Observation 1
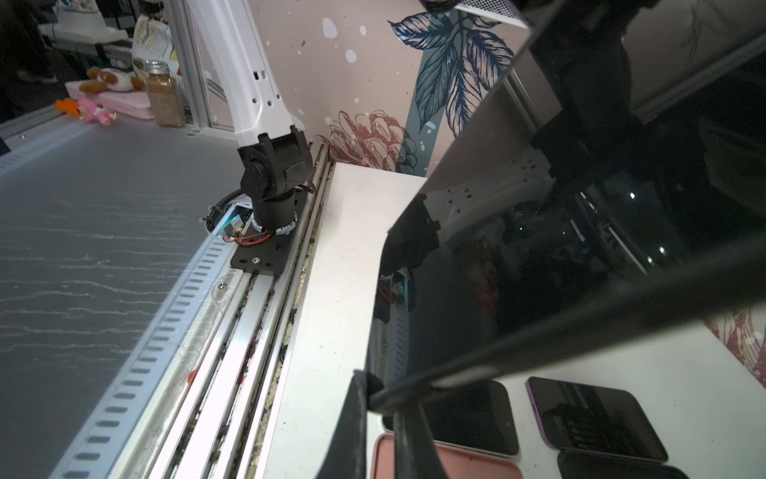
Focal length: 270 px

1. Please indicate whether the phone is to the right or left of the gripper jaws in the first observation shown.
right
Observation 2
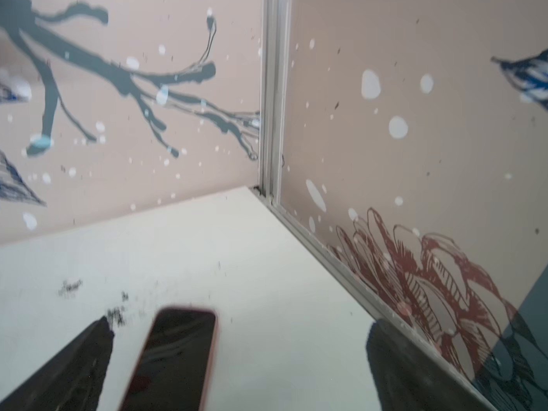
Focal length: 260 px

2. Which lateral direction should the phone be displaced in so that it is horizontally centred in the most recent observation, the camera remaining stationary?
right
